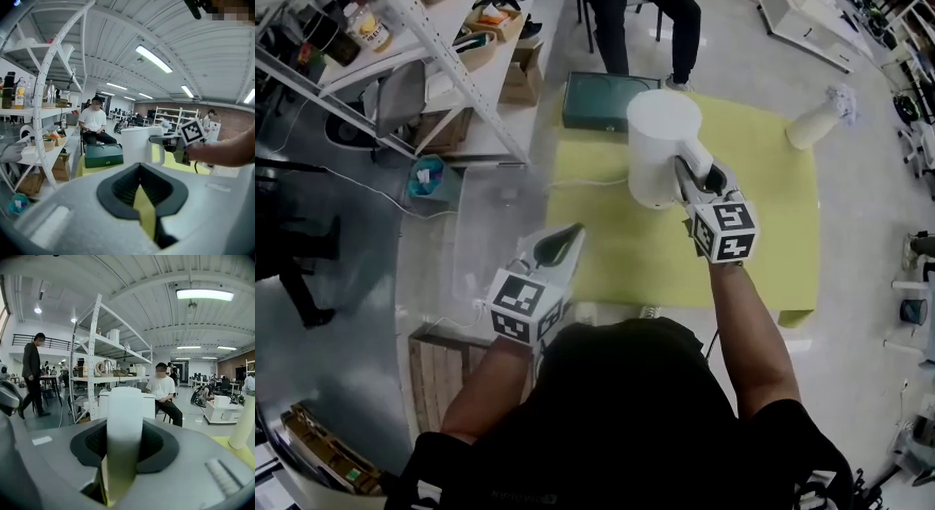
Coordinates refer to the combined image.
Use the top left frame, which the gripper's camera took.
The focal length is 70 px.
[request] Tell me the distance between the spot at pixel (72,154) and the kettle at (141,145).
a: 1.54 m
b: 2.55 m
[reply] a
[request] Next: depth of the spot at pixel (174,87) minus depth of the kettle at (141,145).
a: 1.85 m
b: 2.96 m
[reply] b
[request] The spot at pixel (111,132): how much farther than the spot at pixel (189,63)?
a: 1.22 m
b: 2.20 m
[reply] b
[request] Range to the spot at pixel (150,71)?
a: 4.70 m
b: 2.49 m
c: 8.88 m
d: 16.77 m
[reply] b
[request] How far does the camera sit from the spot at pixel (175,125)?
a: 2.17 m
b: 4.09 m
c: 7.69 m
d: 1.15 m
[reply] b
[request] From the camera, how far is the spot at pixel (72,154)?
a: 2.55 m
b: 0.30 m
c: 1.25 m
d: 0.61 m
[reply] c
